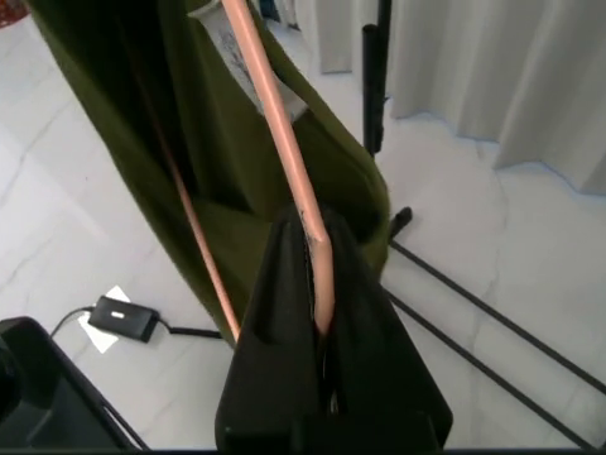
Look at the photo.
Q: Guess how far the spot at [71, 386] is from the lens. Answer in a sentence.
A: The depth is 39.9 centimeters.
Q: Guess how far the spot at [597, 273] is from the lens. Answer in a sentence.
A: The depth is 117.7 centimeters.
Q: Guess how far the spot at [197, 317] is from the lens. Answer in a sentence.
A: The depth is 122.1 centimeters.
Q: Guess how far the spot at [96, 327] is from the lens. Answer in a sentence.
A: The depth is 123.1 centimeters.
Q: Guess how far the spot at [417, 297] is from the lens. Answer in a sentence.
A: The depth is 119.4 centimeters.
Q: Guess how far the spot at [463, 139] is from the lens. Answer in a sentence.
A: The depth is 148.1 centimeters.
